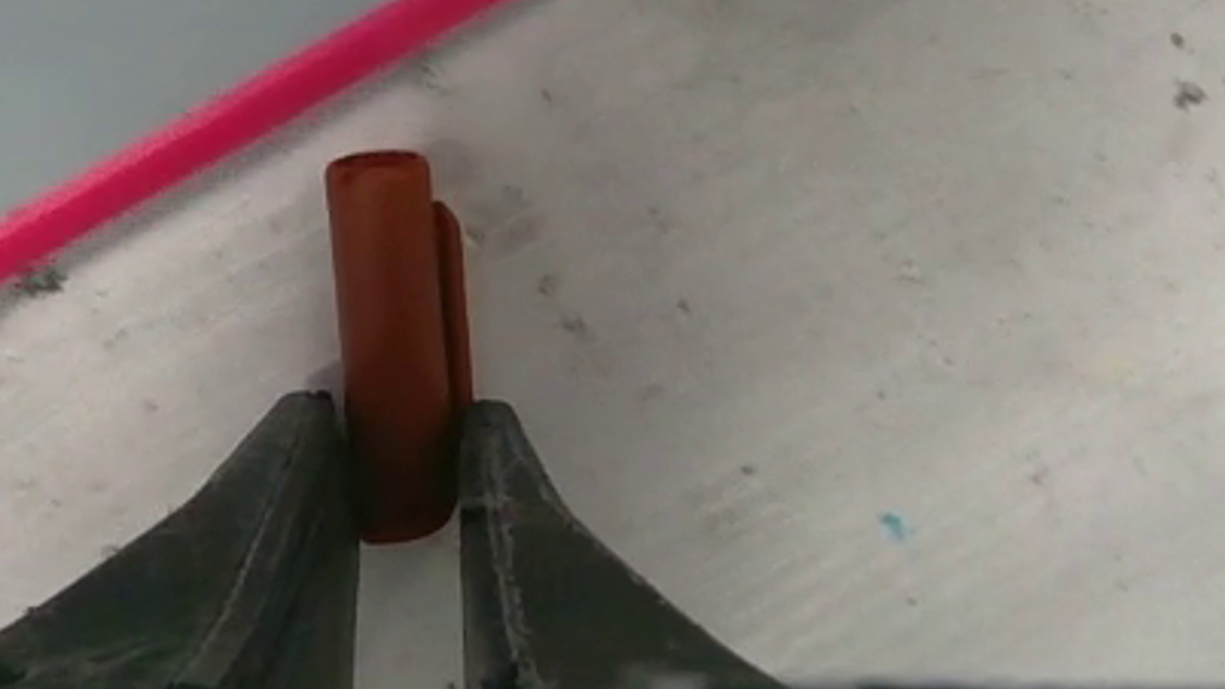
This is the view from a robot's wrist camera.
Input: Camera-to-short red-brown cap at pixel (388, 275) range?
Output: 137 mm
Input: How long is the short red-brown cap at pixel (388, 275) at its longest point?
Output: 41 mm
